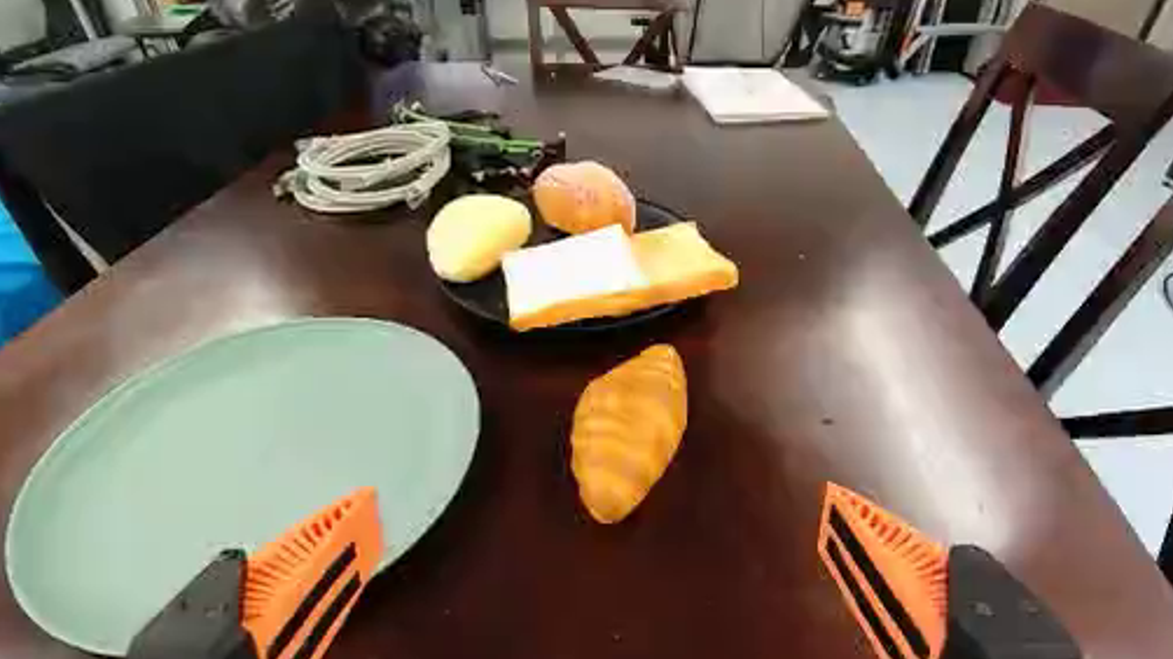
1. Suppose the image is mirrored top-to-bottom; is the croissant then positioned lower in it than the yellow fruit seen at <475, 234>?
no
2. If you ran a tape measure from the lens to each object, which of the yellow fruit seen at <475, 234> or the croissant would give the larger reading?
the yellow fruit
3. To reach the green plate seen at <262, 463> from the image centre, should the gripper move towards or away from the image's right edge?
away from
